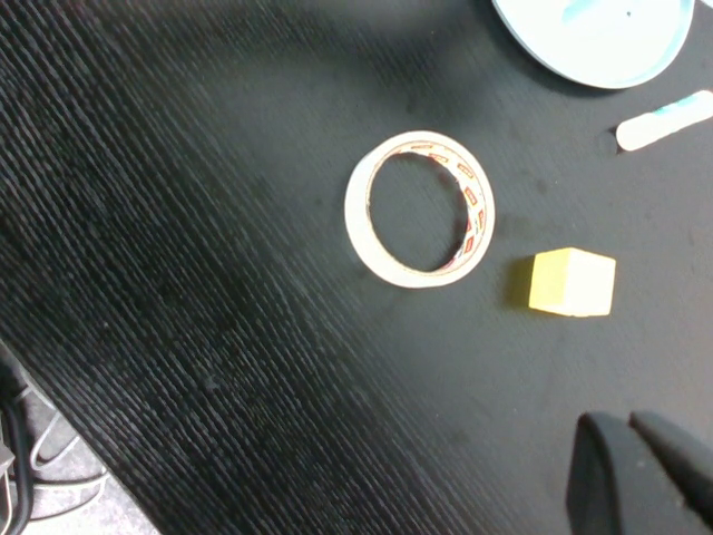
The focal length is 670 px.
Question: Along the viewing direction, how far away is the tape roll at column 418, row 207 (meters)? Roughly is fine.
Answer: roughly 0.45 m

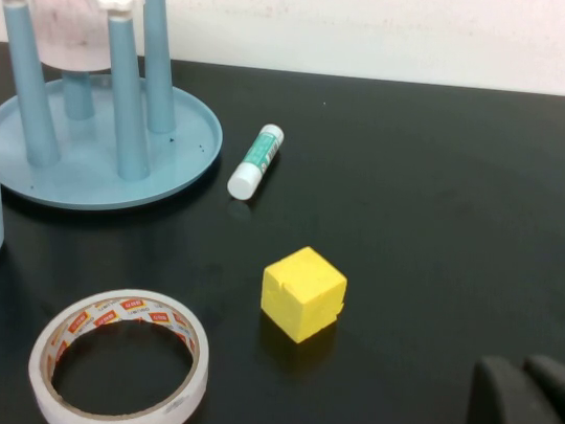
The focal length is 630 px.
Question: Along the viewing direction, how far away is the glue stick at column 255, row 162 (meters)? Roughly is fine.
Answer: roughly 0.54 m

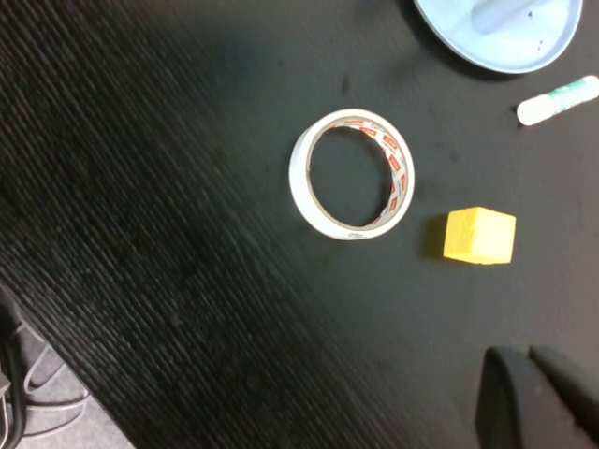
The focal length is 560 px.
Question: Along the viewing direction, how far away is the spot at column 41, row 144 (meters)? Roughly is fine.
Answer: roughly 0.37 m

